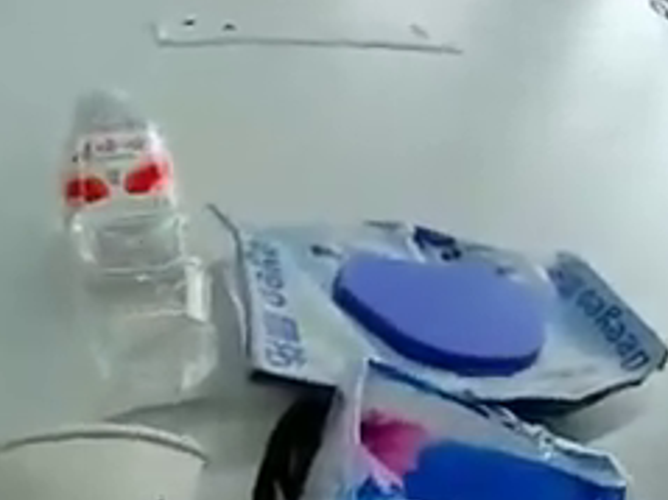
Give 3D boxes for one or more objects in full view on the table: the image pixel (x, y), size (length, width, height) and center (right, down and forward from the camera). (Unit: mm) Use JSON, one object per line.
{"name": "clear plastic bottle", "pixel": [141, 283], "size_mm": [152, 46, 56], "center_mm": [-92, -8, 244]}

